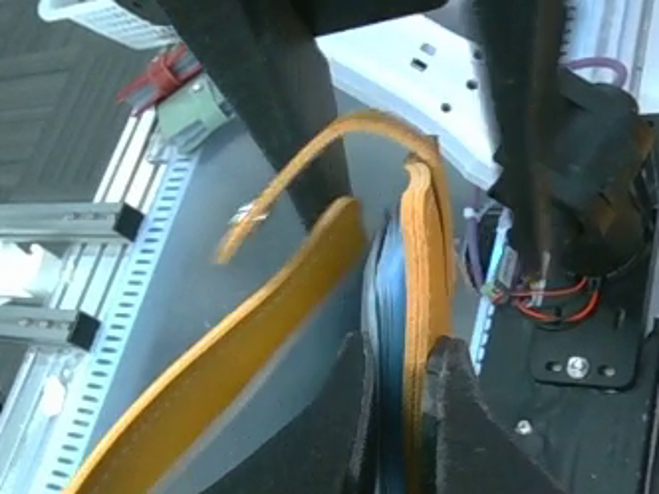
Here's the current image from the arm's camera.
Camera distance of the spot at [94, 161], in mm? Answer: approximately 2470 mm
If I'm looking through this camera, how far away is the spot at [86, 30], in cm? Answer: approximately 286.6 cm
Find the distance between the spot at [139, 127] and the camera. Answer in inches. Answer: approximately 36.1 in
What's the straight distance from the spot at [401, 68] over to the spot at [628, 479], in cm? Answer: approximately 26.8 cm
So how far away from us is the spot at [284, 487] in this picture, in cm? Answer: approximately 8.3 cm
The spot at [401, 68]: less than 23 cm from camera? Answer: no
